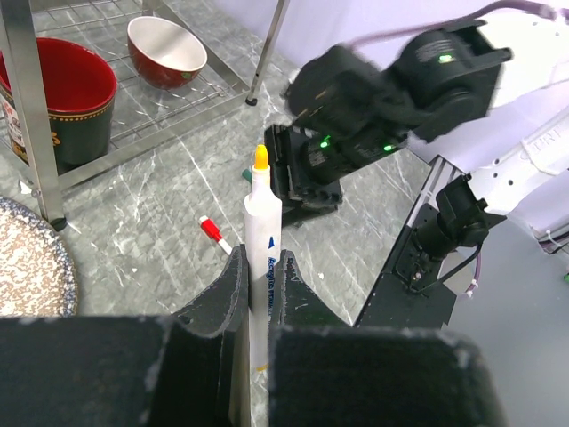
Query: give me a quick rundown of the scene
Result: A gripper in the foreground is holding a slim white item with a yellow-orange tip above a grey tabletop. Other robot arms with black grippers are on the right, and a red-capped marker lies on the table. On the left there's a metal rack with dishes on it and a round item below.
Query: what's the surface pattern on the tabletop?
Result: grey with dark marble-like veins
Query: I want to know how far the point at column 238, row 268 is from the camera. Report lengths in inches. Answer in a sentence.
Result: The z-distance from the camera to the point at column 238, row 268 is 4.6 inches.
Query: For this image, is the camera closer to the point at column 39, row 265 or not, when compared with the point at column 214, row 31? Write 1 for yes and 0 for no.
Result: 1
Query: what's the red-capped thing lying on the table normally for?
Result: writing or drawing
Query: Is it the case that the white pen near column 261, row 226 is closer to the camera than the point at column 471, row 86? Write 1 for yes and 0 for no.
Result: 1
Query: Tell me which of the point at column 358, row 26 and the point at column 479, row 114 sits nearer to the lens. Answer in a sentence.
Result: Of the point at column 358, row 26 and the point at column 479, row 114, the one in front from the camera's view is the point at column 479, row 114.
